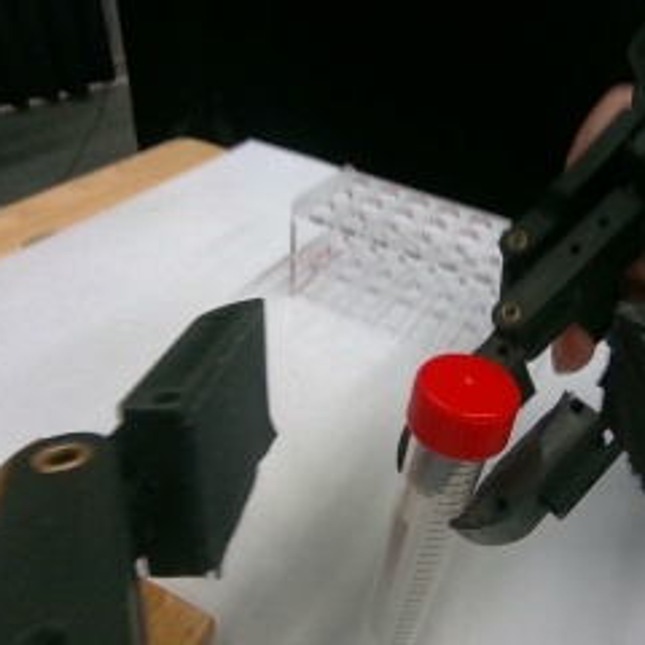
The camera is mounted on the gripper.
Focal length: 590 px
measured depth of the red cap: 11 cm
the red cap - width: 2 cm
